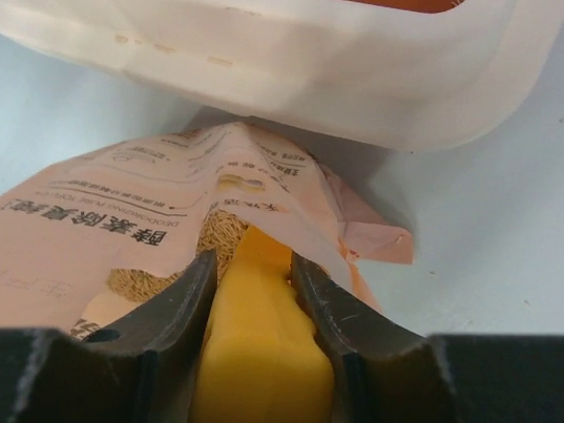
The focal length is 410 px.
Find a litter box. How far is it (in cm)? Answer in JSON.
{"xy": [264, 51], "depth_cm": 20.2}
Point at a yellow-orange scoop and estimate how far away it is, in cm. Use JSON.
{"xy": [258, 377], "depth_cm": 7.3}
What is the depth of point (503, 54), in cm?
18.4
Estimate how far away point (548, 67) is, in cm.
27.3
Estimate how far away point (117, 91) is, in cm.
39.7
